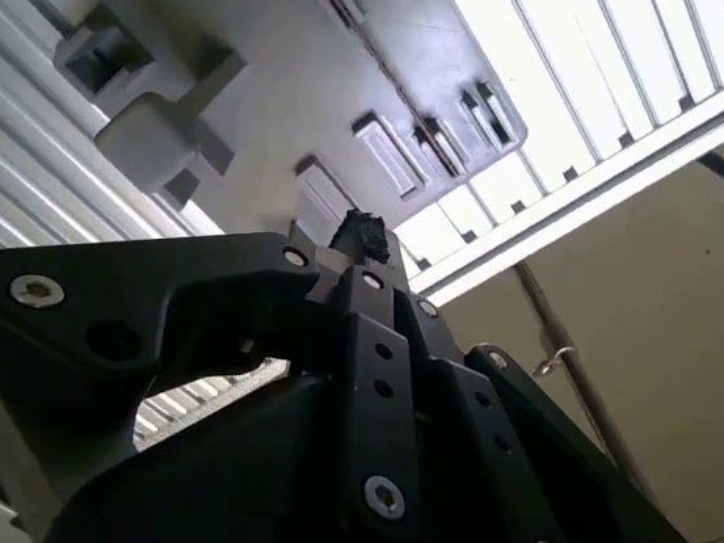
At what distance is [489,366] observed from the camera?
0.11 metres

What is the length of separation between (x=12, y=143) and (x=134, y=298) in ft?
1.09

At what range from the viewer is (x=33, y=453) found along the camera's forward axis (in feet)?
0.20

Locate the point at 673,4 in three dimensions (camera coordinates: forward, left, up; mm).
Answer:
(296, -179, 154)

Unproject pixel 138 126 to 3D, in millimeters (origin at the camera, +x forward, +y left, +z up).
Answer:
(185, 81, 52)

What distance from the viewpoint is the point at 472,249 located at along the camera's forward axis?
1.263 feet

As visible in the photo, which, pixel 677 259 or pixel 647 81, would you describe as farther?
pixel 677 259

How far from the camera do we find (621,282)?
4.543ft

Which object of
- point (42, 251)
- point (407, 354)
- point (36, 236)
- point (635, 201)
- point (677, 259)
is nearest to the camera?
point (42, 251)

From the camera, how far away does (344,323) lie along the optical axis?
9.7 cm

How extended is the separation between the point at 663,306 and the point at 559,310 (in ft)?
0.95

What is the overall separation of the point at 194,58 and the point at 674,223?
1.32m

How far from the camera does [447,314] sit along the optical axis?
1.44 meters

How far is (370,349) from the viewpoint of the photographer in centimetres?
8.9

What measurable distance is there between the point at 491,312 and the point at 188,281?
1420mm

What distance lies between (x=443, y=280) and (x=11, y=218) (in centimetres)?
31.8

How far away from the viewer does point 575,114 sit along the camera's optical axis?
331 millimetres

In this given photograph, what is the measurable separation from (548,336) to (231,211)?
377 millimetres

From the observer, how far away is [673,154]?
1.130 ft

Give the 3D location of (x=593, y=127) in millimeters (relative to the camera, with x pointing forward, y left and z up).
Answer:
(336, -150, 93)

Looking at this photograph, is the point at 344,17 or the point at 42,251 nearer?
the point at 42,251

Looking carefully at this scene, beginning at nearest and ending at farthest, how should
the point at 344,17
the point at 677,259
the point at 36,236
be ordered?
1. the point at 344,17
2. the point at 36,236
3. the point at 677,259

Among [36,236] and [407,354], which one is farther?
[36,236]
